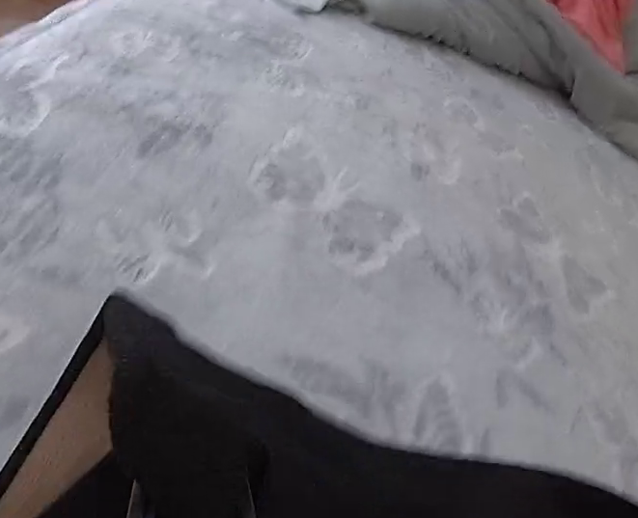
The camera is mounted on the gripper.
What's the z-distance of the spot at (391,115) from the camera? Tell me briefly.
I'd estimate 0.578 m.
I'd like the distance from the camera to the bed located at (94,163). Tell me briefly.
0.350 m from the camera.
Now find how far the spot at (235,385) is from the spot at (501,446). Tell me briefly.
About 0.175 m apart.
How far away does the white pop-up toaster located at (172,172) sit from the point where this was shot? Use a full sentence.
I can't tell, because I don't see any white pop-up toaster.
